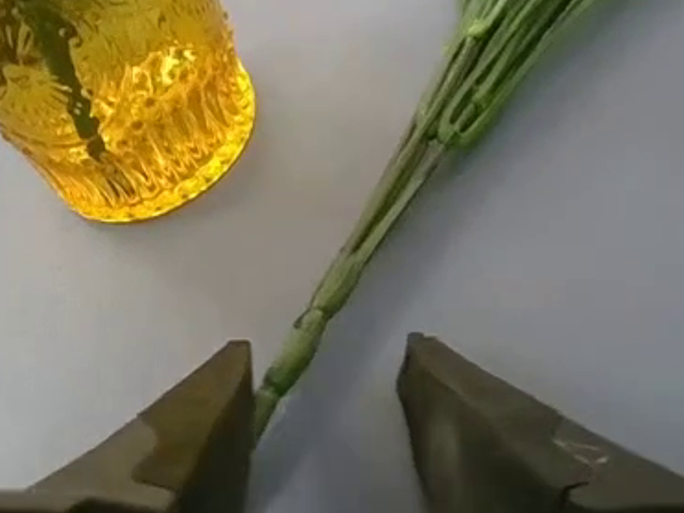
### how far between the surface at (72, 484) and the green stem near (373, 238)
A. 14.0cm
B. 7.2cm
B. 7.2cm

### between the surface at (225, 495) and the surface at (358, 369) which is further from camera
A. the surface at (358, 369)
B. the surface at (225, 495)
A. the surface at (358, 369)

### Estimate how far the surface at (358, 369) lies from the surface at (520, 50) in the physical scene.
A. 13.0cm
B. 21.0cm
C. 8.0cm
D. 4.9cm
C. 8.0cm

